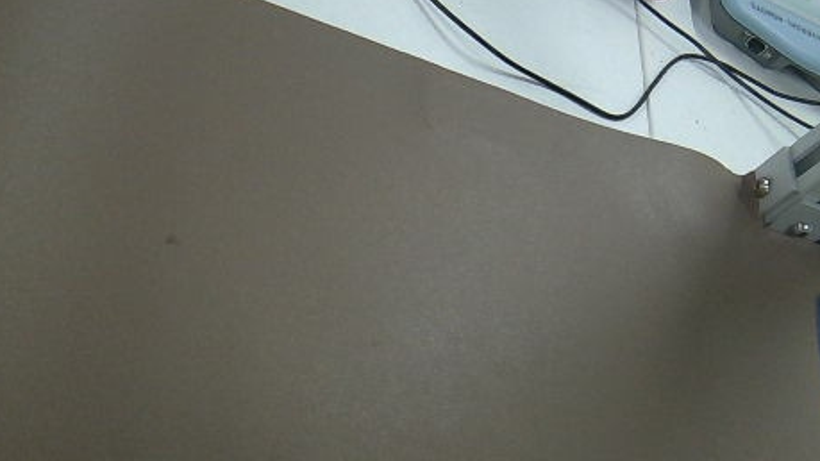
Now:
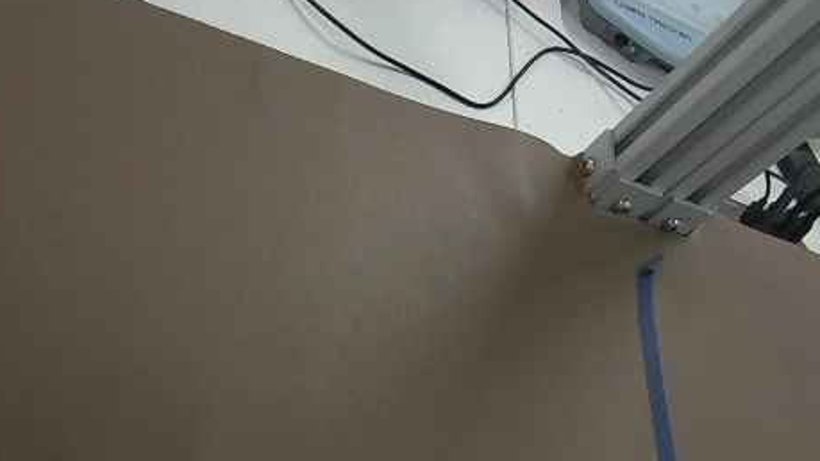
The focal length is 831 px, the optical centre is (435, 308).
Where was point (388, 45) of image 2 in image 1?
[521, 54]
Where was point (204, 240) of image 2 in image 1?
[380, 268]
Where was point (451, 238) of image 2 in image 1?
[623, 264]
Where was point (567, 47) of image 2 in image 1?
[700, 54]
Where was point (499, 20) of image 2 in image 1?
[630, 26]
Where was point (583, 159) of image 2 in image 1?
[756, 179]
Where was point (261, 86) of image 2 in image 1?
[427, 103]
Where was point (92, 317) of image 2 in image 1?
[274, 351]
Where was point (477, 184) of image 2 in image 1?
[646, 205]
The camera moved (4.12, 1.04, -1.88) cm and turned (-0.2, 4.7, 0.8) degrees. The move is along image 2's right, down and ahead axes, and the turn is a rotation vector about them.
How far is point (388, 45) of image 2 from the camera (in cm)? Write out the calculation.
Match in image 1: (521, 54)
Lens distortion: small
Without the rotation = (521, 54) rotated by (0.2, -4.7, -0.8) degrees = (449, 51)
Parallax in x = 449 - 388 = 61 px
Pixels from centre = 449 - 435 = 14 px
Depth = (focal length * move right - pixels from centre * move ahead) / parallax = (831 * 4.12 - 14 * (-1.88)) / 61 = (3423.72 - (-26.32)) / 61 = 3450.04 / 61 = 56.6 cm
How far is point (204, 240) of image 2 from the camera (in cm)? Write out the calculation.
Match in image 1: (380, 268)
Lens distortion: small
Without the rotation = (380, 268) rotated by (0.2, -4.7, -0.8) degrees = (310, 266)
Parallax in x = 310 - 204 = 106 px
Pixels from centre = 310 - 435 = -125 px
Depth = (focal length * move right - pixels from centre * move ahead) / parallax = (831 * 4.12 - (-125) * (-1.88)) / 106 = (3423.72 - 235) / 106 = 3188.72 / 106 = 30.1 cm
